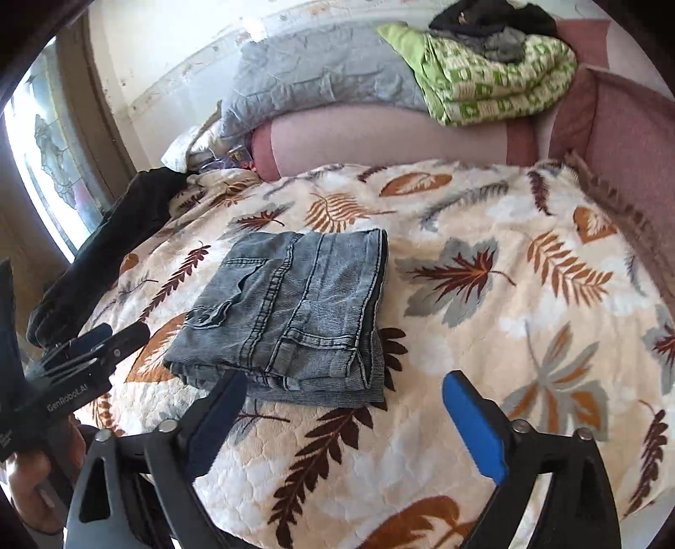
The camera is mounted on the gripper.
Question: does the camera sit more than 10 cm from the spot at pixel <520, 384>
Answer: yep

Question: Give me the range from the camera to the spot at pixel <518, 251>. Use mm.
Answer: about 284 mm

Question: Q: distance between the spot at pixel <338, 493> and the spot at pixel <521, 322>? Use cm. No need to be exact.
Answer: about 23 cm

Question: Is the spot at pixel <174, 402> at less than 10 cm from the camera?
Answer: nope

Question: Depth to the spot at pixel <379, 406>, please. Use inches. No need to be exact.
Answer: about 8 in

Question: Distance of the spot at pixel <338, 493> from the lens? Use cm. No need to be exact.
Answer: about 16 cm

